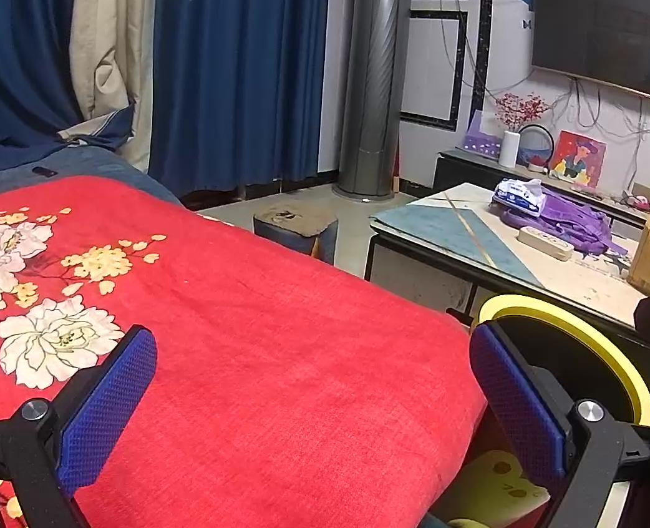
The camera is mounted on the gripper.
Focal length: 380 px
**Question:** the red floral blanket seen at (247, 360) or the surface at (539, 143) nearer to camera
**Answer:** the red floral blanket seen at (247, 360)

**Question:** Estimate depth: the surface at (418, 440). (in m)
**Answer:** around 0.225 m

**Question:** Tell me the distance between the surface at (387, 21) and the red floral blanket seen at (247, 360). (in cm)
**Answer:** around 238.0 cm

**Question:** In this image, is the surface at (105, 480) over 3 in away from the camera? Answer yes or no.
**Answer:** yes

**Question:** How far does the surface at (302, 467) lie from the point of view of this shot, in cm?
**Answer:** around 19.5 cm

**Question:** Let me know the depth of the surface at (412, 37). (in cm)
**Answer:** around 224.0 cm

